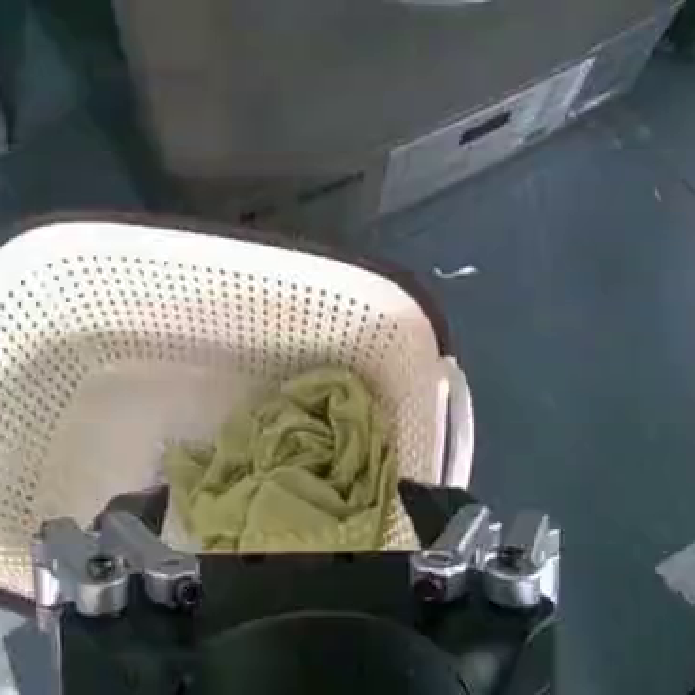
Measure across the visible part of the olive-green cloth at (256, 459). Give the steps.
Physical size ≈ 20.9 cm
Opposite edges: (165, 459), (393, 459)
Size in the image = 393 − 165 = 228 px
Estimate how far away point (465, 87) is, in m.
0.614
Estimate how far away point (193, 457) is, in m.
0.582
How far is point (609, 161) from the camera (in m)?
0.760
